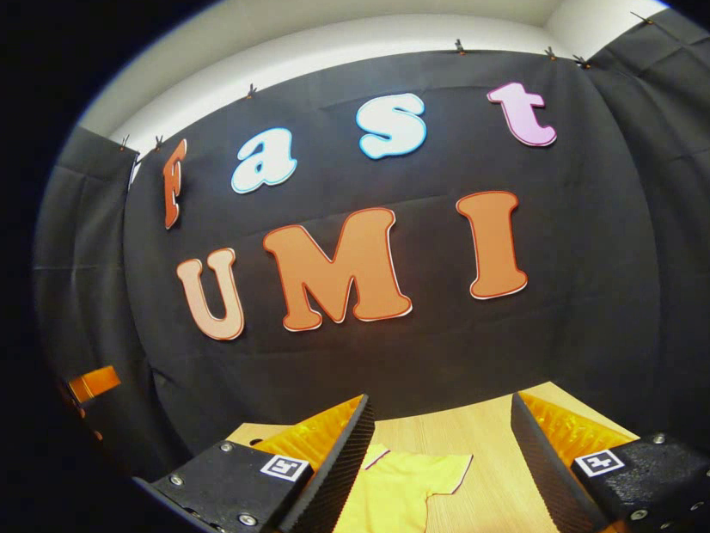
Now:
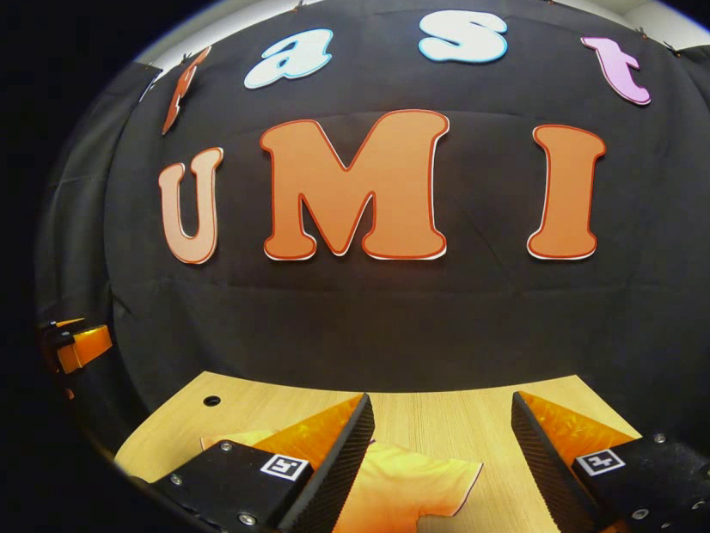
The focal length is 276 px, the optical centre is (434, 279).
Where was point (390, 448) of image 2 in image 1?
[402, 453]
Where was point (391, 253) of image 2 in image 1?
[375, 315]
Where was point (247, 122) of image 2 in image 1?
[246, 225]
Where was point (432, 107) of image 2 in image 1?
[380, 202]
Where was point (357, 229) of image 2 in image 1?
[348, 303]
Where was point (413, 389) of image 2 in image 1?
[415, 412]
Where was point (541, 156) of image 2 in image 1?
[466, 223]
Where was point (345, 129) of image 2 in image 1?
[324, 229]
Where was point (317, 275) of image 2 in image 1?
[326, 338]
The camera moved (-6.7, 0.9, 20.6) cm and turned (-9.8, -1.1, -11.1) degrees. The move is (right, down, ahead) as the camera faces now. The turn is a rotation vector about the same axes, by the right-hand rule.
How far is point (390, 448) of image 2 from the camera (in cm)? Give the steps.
In image 1: (402, 453)
Lens distortion: too large to triangulate
Estimated depth ≈ 43.8 cm
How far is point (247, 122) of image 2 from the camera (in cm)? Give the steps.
In image 1: (246, 225)
Lens distortion: too large to triangulate
Estimated depth ≈ 37.3 cm
